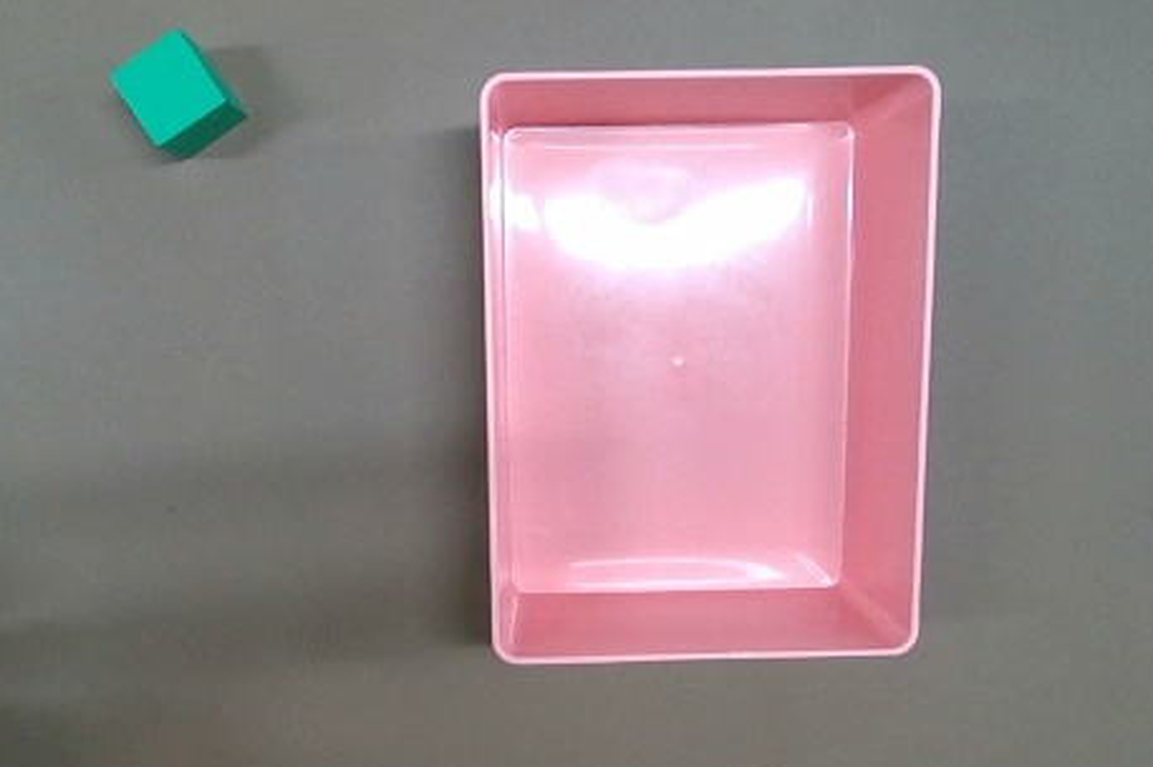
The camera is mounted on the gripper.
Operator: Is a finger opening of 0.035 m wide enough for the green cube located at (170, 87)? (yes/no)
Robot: No.
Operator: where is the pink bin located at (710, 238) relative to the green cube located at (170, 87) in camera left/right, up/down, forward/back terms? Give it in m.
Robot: Right by 0.320 m, then down by 0.074 m, then forward by 0.060 m.
